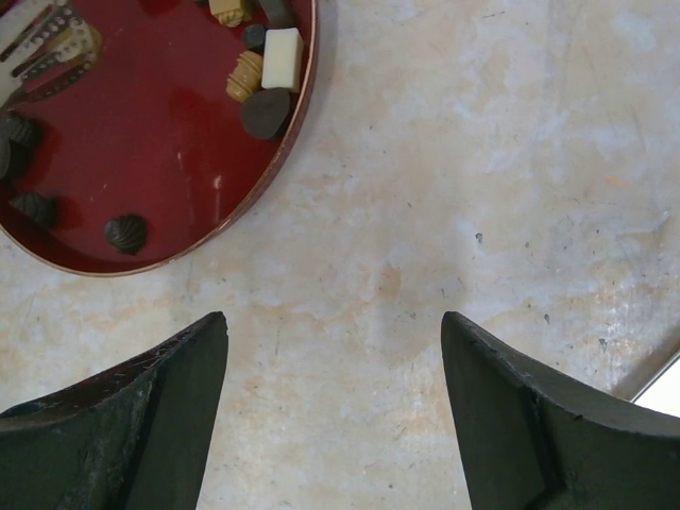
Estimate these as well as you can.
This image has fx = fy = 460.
**Question:** Tapping the red plate seen at column 148, row 153 on its right edge sends it which way, toward the centre or away from the centre of the image?
**Answer:** Away from the centre.

**Question:** To push the red plate seen at column 148, row 153 aside, should the gripper travel along the left or right part of the frame?
**Answer:** Left.

